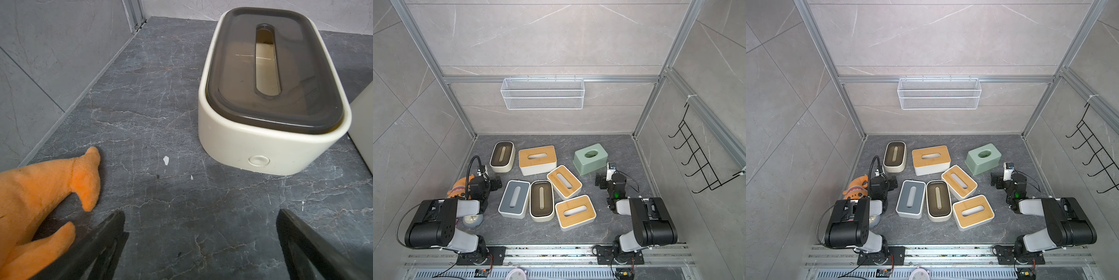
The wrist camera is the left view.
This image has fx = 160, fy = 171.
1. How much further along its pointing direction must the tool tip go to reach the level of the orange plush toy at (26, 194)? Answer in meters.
Estimated 0.025 meters.
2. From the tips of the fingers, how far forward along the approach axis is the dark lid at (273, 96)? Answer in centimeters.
Looks like 6.4 centimeters.
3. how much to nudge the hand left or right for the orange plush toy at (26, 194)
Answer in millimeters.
Approximately 134 millimeters to the left.
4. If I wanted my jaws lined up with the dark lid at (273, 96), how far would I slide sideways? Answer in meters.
0.059 meters to the right, approximately.
